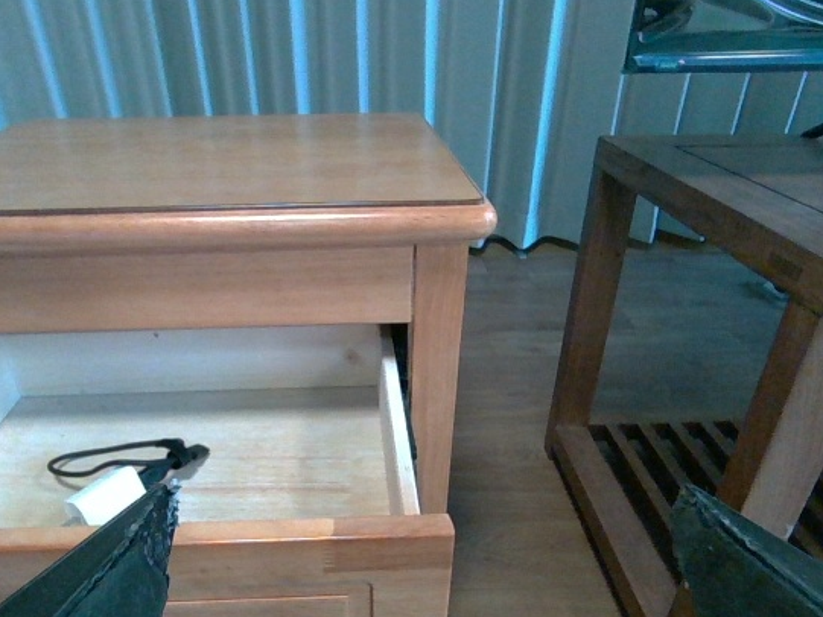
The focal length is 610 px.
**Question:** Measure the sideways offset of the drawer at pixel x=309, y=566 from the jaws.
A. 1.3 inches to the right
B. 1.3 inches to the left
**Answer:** B.

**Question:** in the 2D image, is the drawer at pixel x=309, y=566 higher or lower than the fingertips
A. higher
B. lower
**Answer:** B.

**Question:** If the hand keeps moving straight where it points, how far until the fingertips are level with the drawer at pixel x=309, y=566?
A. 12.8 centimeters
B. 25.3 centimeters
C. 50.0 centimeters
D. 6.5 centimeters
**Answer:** A.

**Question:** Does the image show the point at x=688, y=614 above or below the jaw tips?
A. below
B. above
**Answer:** A.

